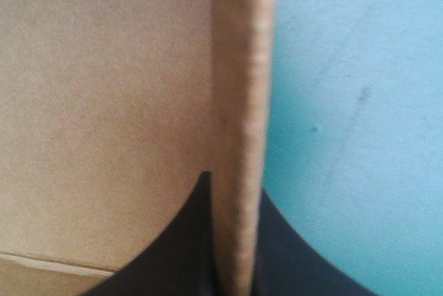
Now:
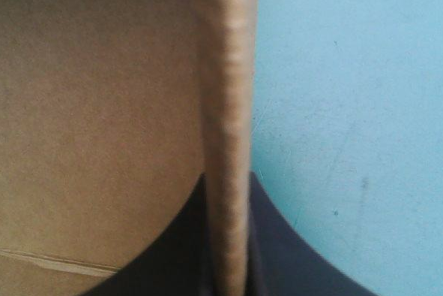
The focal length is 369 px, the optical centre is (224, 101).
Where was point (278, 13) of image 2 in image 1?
out of view
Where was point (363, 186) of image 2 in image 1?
[361, 99]
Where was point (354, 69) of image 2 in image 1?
out of view
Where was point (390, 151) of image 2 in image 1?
[412, 54]
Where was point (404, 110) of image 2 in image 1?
out of view
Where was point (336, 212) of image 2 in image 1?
[315, 130]
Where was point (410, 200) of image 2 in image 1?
[421, 124]
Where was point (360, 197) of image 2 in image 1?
[353, 114]
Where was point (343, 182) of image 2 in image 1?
[335, 90]
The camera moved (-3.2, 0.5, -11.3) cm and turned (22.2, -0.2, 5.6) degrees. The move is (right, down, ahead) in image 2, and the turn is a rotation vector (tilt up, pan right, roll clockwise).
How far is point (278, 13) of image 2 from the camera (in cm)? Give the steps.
Same point in image 1: out of view, so can't triangulate
Estimated depth ≈ 41.2 cm
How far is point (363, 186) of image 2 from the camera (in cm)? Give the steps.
Same point in image 1: (361, 99)
Lens distortion: small
Without the rotation = (361, 99) rotated by (-22.2, 0.2, -5.6) degrees = (379, 234)
Disparity in y = 234 − 186 = 48 px
Pixels from centre = 234 − 101 = 133 px
Depth = (focal length × move down − pixels from centre × move ahead) ÷ disparity = (369 × 0.5 − 133 × (-11.3)) ÷ 48 = (184.5 − (-1502.9)) ÷ 48 = 1687.4 ÷ 48 = 35.2 cm
